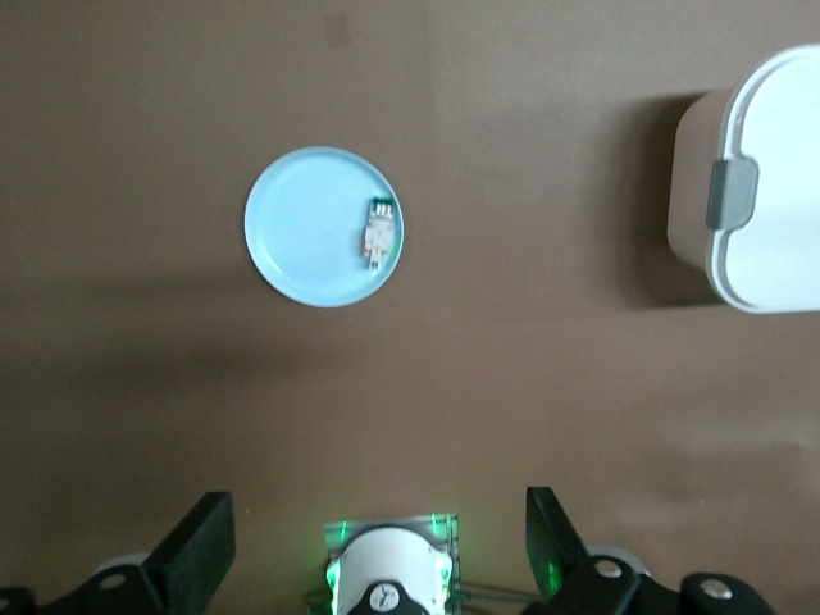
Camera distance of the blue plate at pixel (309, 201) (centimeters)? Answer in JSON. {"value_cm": 58.2}
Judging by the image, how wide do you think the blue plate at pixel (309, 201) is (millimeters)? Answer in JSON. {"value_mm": 184}
